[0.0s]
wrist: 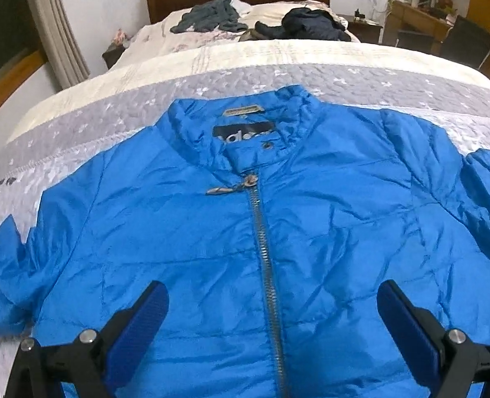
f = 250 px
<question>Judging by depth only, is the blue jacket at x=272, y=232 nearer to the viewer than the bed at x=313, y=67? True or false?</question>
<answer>True.</answer>
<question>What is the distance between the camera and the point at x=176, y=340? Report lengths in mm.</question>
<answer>149</answer>
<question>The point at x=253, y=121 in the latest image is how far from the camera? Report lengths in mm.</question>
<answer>292</answer>
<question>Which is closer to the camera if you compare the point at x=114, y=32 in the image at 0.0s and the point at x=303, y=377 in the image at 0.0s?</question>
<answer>point at x=303, y=377 in the image at 0.0s</answer>
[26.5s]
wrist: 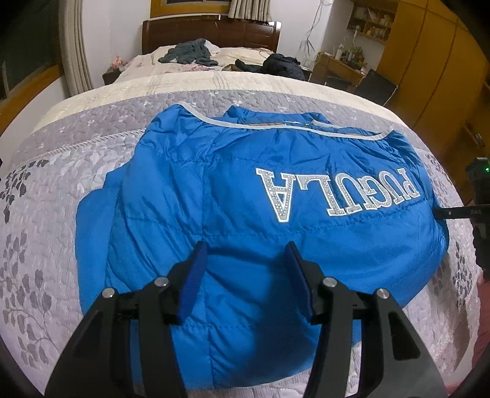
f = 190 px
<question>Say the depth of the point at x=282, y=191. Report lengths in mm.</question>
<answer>151</answer>
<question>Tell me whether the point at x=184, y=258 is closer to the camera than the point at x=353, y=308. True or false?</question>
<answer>False.</answer>
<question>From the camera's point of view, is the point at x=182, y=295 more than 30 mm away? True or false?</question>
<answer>True.</answer>
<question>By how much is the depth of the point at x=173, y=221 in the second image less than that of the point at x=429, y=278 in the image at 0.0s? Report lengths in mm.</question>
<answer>28</answer>
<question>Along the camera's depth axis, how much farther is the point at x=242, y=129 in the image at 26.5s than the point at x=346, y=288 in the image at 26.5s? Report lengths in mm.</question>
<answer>137</answer>
